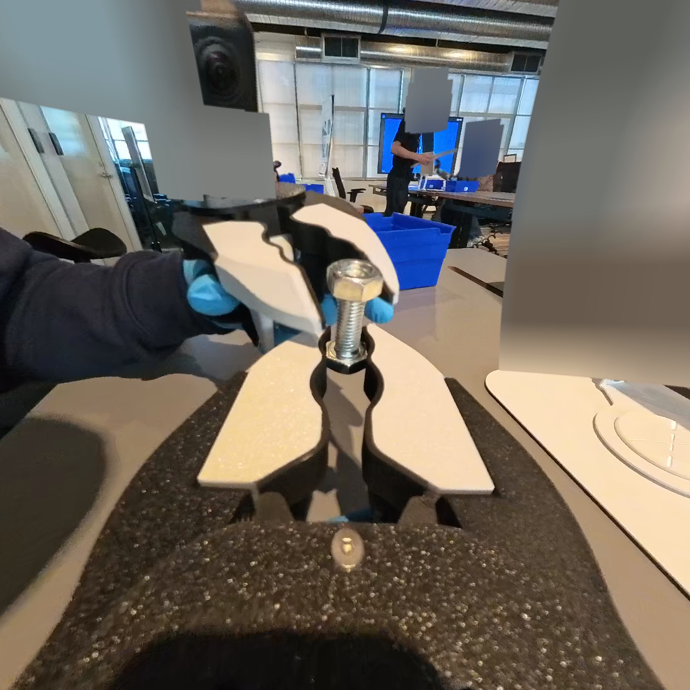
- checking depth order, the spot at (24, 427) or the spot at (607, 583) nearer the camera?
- the spot at (607, 583)
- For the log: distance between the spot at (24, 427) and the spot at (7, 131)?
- about 321.0 cm
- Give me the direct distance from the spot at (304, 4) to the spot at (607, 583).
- about 570.7 cm
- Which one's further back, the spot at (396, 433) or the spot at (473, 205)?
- the spot at (473, 205)
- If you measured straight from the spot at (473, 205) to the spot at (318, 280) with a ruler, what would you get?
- about 310.0 cm
